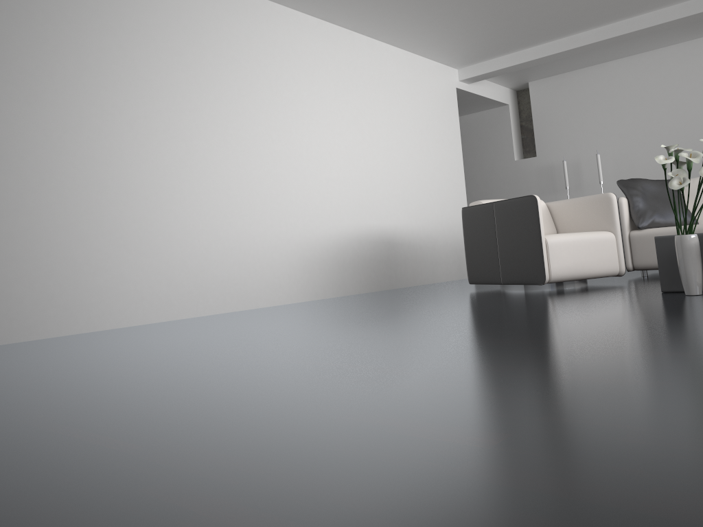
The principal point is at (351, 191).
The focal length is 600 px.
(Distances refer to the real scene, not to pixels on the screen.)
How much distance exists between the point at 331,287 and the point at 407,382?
3.69 metres

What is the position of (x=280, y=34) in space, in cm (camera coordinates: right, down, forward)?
(-60, -131, 508)

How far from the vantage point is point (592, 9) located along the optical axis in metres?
5.74

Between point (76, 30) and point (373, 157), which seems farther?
point (373, 157)

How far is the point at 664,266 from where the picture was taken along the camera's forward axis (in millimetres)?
3369

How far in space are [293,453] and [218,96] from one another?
379 cm

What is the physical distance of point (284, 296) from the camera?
15.5 ft

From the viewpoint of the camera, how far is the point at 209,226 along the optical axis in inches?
169

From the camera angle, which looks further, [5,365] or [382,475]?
[5,365]

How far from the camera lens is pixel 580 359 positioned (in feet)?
5.34

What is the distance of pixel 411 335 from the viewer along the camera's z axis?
2350 mm

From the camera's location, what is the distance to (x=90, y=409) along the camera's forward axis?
1.46m

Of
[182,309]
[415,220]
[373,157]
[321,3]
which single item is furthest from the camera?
[415,220]

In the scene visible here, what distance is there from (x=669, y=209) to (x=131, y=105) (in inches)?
166

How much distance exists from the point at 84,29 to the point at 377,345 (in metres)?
2.85

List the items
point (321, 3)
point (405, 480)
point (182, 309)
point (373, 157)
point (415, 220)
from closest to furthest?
point (405, 480) → point (182, 309) → point (321, 3) → point (373, 157) → point (415, 220)

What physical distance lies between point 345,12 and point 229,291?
8.76ft

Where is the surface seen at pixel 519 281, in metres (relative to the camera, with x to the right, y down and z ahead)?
(1.18, 0.64, 4.25)

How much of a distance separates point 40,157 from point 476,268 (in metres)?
3.11

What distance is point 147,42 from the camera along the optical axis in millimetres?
4100

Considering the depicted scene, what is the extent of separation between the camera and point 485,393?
132cm

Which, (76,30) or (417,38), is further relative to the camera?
(417,38)

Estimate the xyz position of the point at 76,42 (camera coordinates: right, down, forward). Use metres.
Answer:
(-1.69, -0.91, 3.72)
